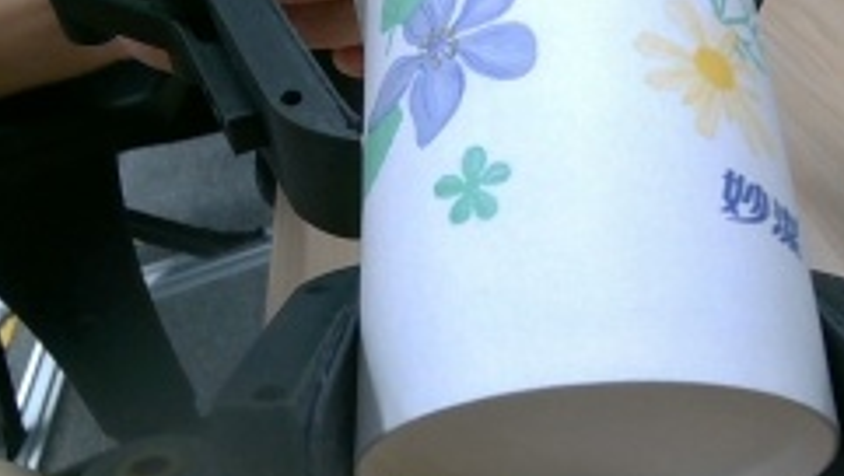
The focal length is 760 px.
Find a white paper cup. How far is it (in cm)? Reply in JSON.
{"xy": [597, 397], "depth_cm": 6.1}
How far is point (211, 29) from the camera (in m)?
0.120
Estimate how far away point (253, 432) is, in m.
0.061
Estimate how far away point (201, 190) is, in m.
1.592
